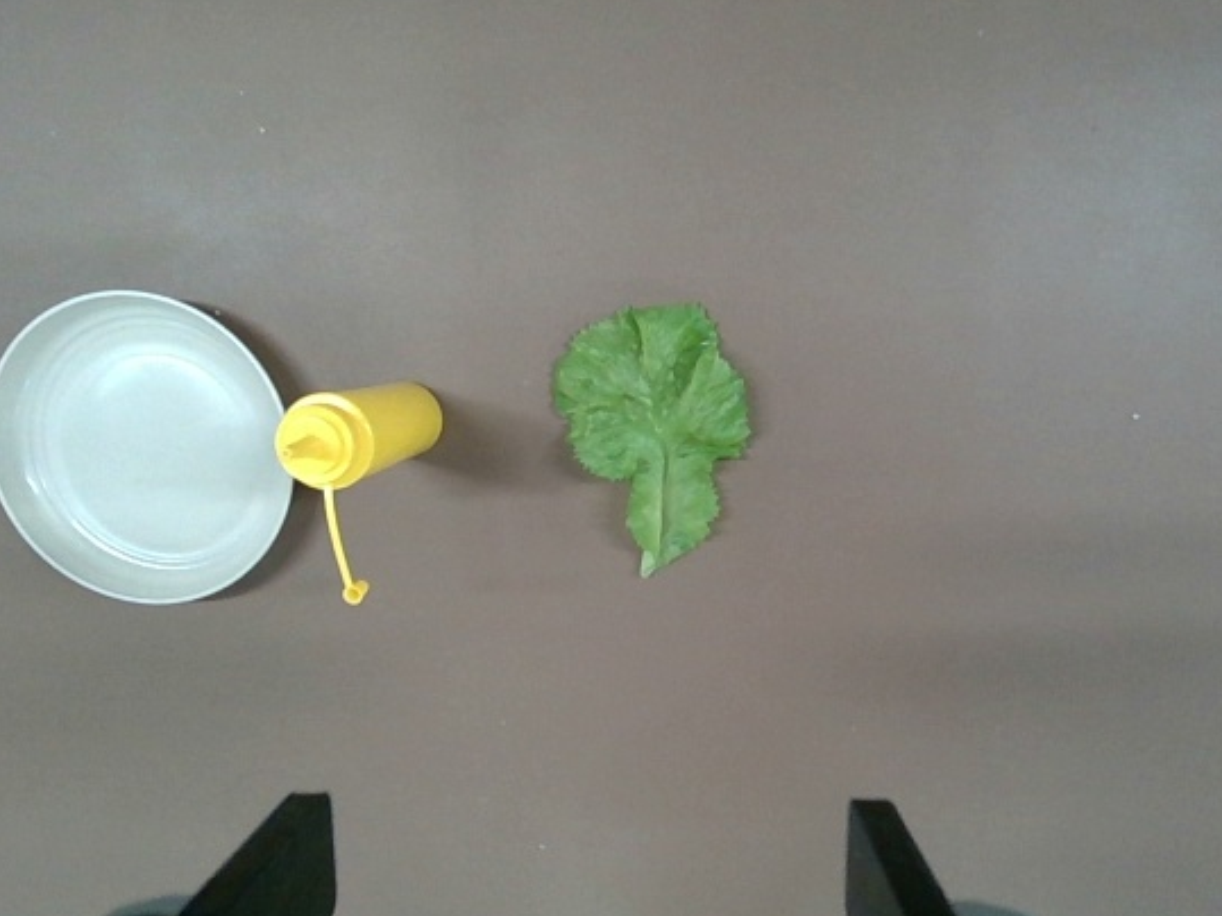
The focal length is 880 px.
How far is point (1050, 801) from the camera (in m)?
0.60
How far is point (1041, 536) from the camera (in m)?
0.56
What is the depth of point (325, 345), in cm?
55.7
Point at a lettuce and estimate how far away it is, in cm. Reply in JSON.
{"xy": [651, 425], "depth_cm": 54.2}
